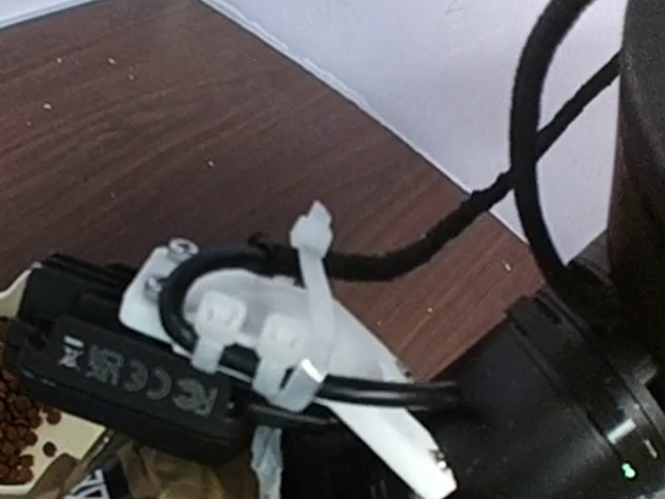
Question: Where along the depth axis is the point at column 577, row 237, counting from the camera?
Answer: 707 mm.

Question: Where along the depth axis is the point at column 2, row 91, counting from the camera?
Answer: 503 mm.

Question: Where along the depth axis is the point at column 308, row 459, counting from the camera?
Answer: 132 mm.

Question: Where along the depth axis is the point at column 311, row 324, counting from the camera?
Answer: 101 mm.

